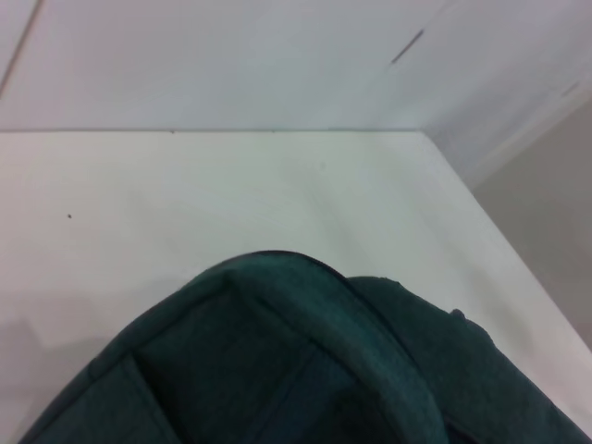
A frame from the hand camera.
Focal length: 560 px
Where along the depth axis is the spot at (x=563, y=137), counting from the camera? 141.2 centimeters.
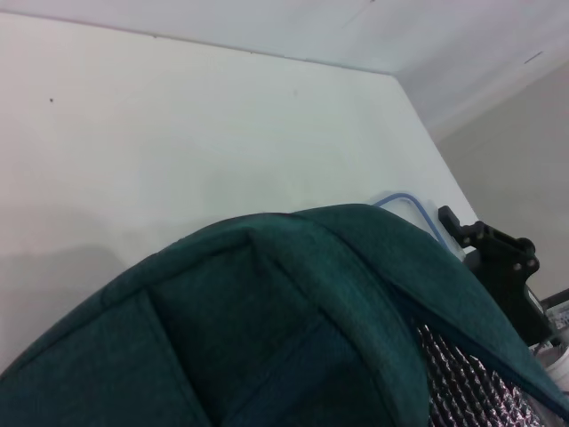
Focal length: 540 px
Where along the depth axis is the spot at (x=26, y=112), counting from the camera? 33.9 centimeters.
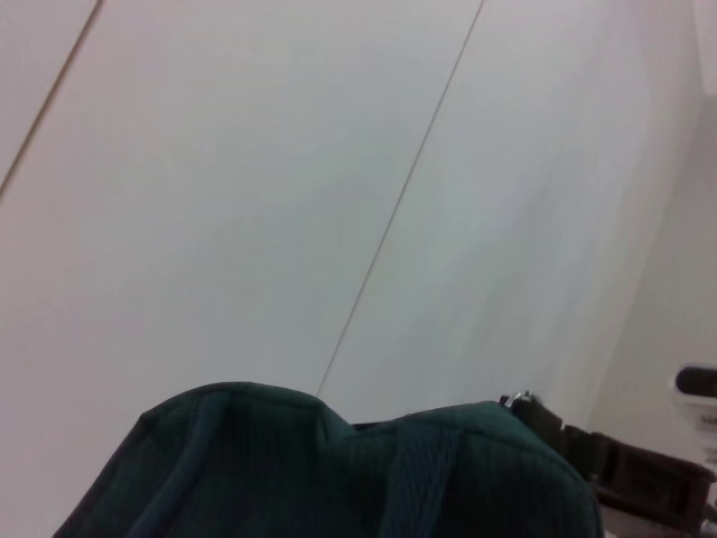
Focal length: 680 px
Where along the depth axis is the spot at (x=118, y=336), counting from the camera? 47.7 centimeters.
